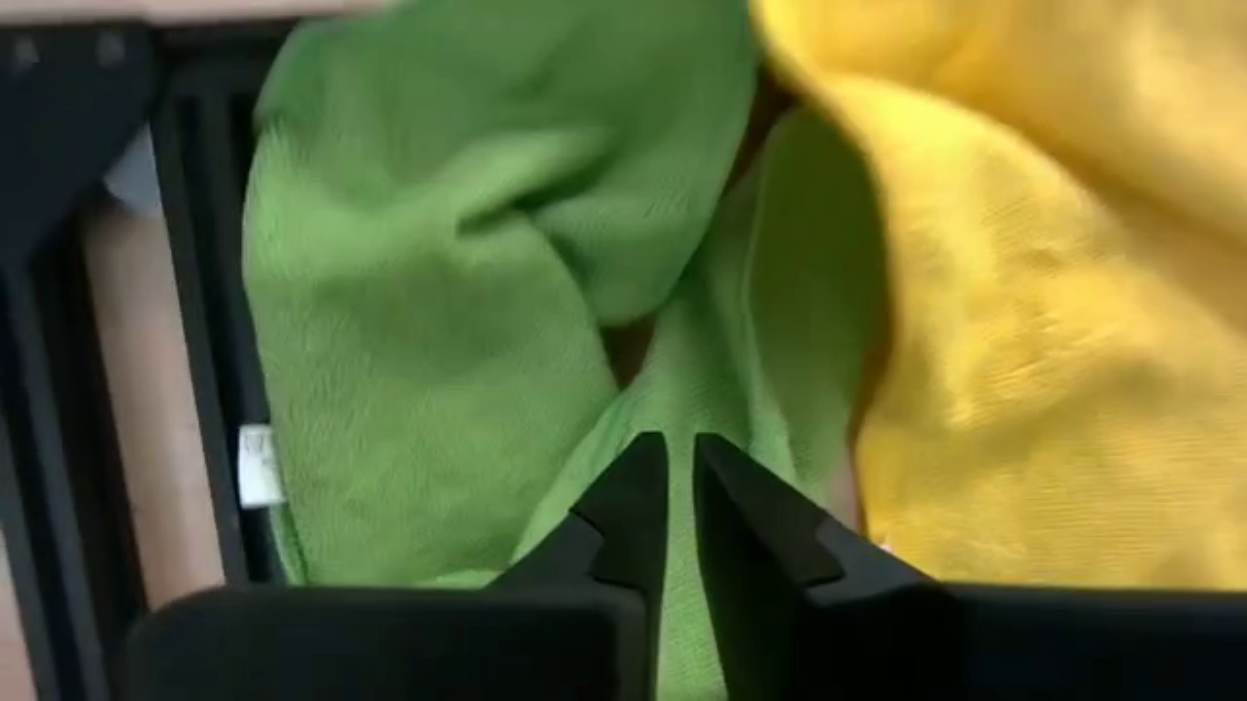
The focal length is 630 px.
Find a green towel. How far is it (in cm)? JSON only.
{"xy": [499, 135], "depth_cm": 16.2}
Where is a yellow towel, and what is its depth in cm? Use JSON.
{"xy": [1041, 115], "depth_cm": 17.3}
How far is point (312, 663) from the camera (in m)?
0.034
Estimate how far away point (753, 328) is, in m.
0.172
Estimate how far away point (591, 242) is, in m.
0.165
